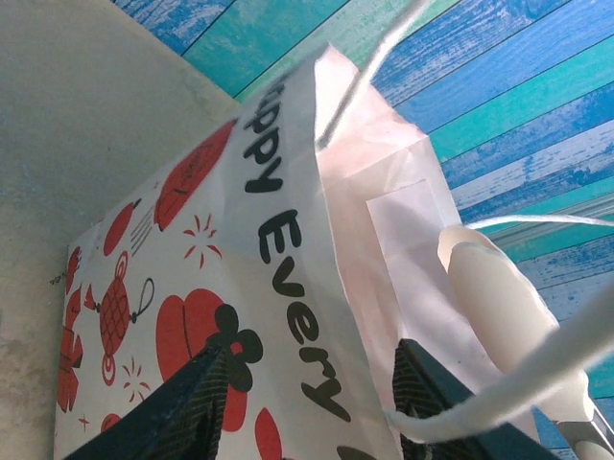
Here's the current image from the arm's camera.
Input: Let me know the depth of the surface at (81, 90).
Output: 35.6 centimeters.
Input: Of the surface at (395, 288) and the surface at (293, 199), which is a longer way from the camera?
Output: The surface at (395, 288).
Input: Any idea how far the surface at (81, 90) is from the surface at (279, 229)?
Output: 34.5 centimeters.
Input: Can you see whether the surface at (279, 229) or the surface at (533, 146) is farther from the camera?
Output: The surface at (533, 146).
